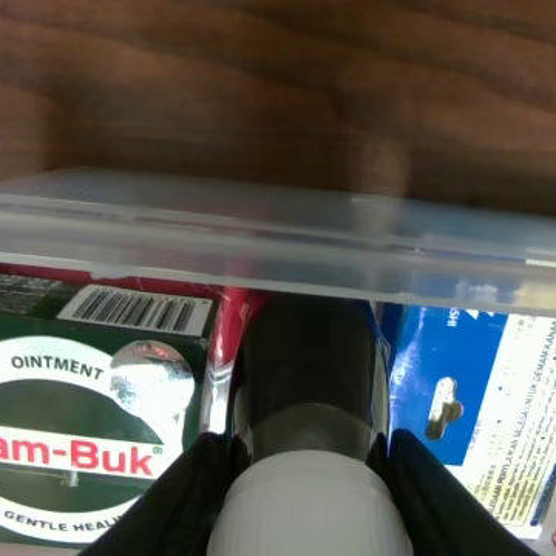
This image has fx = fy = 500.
fingertips to the white cap at 309,502: 3 cm.
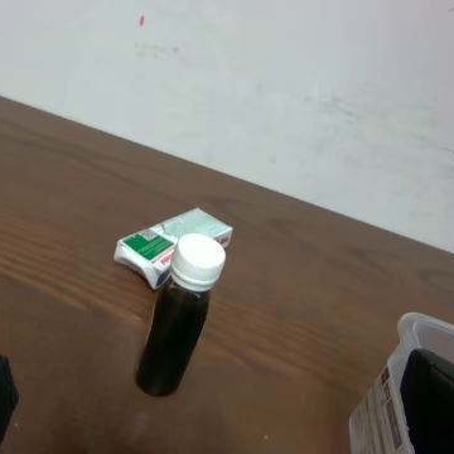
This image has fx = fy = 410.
fingertips to the dark bottle at 199,256: 14 cm.
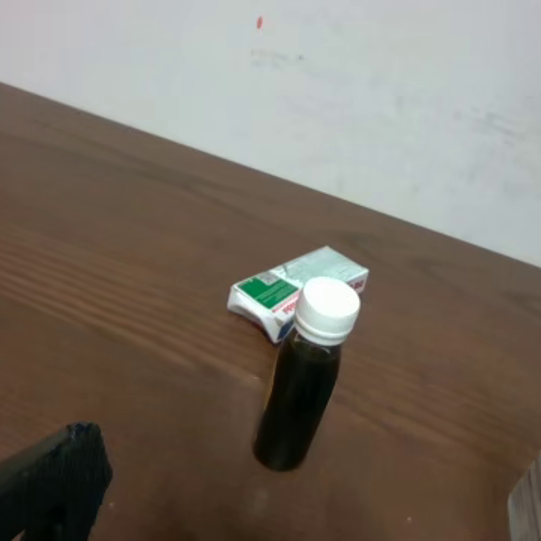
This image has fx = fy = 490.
fingertips to the dark bottle at 328,305: 14 cm.
